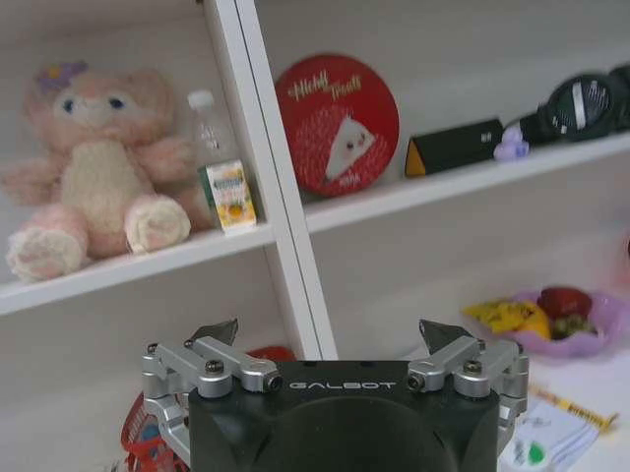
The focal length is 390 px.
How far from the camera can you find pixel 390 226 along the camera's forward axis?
2.340 ft

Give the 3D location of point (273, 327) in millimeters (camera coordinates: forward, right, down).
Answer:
(689, -66, 160)

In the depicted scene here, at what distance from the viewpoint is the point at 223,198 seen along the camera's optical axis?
45.1 cm

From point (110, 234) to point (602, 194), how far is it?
3.073ft

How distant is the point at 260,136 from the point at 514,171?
323mm

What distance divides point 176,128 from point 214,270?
0.779 ft

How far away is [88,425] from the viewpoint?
63.6cm

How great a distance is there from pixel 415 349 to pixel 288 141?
1.523 ft

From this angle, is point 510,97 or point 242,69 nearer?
point 242,69

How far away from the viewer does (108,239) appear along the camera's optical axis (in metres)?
0.486

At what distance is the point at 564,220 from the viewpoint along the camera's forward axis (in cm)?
79.6

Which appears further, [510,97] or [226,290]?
[510,97]

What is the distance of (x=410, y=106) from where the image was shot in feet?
2.277

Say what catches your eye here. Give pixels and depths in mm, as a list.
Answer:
- yellow pen (576, 408): 511 mm

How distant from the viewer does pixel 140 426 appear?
552 millimetres

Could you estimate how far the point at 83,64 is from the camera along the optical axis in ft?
1.737

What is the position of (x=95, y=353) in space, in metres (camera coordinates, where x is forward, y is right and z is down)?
(0.626, -0.350, 0.188)

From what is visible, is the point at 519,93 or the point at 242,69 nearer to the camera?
the point at 242,69
